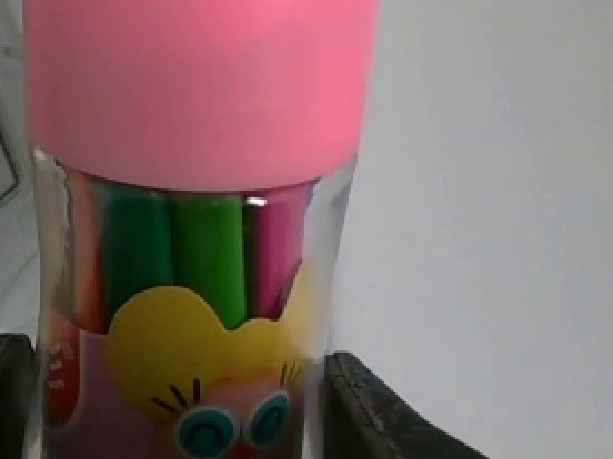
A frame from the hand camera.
Operator: How far away does the surface at 21,287 sit from the point where this was shot? Give it in centimetres. Use a full sentence.
Robot: The camera is separated from the surface at 21,287 by 27.6cm.
Operator: Can you measure the surface at 21,287 to the surface at 480,398? Give it in centimetres. Use a full sentence.
Robot: The real-world distance between the surface at 21,287 and the surface at 480,398 is approximately 25.0cm.
Operator: How do the surface at 480,398 and the surface at 336,424 compare, which is closer to the camera? Use a full sentence.
Robot: Of the surface at 480,398 and the surface at 336,424, the camera is closer to the surface at 336,424.
Operator: How far from the surface at 336,424 is the surface at 500,284? Give it in centimetres. Use a full sentence.
Robot: The estimated distance from the surface at 336,424 to the surface at 500,284 is 28.4cm.
Operator: Tell me the distance between the surface at 407,114 and the surface at 94,209. Give it in centimetres. Use a full sentence.
Robot: The 3D distance between the surface at 407,114 and the surface at 94,209 comes to 27.9cm.
